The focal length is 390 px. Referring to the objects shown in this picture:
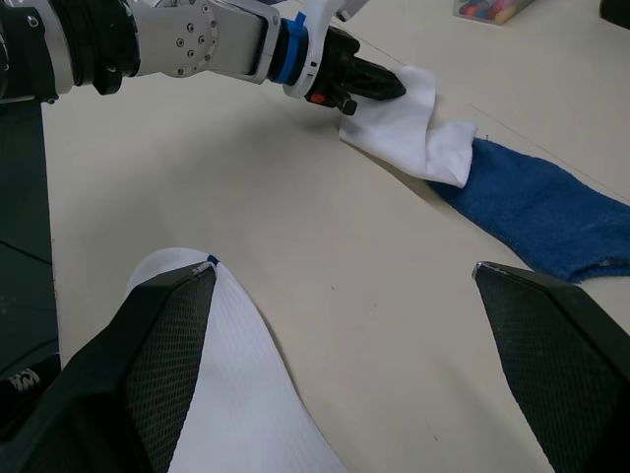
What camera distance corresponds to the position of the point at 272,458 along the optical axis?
0.611ft

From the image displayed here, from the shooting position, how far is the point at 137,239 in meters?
0.292

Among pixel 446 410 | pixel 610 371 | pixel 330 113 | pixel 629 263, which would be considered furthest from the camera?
pixel 330 113

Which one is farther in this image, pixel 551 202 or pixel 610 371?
pixel 551 202

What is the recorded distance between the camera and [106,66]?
23.8cm

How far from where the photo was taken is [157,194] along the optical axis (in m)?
0.324

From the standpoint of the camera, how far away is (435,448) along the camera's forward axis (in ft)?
0.594

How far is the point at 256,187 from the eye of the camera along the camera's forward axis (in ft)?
1.039

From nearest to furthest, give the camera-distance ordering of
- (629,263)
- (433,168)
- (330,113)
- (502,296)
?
(502,296) → (629,263) → (433,168) → (330,113)

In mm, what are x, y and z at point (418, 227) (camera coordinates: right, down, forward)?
(74, -5, 273)

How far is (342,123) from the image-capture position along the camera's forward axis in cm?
35.7

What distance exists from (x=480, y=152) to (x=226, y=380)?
247 mm

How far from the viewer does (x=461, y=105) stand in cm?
36.7

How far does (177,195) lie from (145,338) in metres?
0.277

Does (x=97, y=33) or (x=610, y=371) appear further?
(x=97, y=33)

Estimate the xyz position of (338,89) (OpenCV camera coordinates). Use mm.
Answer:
(21, -127, 337)

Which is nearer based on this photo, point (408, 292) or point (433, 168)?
point (408, 292)

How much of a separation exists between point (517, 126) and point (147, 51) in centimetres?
30.4

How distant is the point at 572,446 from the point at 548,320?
0.070 ft

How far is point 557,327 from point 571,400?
0.040 feet

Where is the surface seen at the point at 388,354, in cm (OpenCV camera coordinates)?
(4.1, 6.7, 21.5)

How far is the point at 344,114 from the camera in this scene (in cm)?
36.5

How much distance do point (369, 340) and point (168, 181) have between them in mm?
221
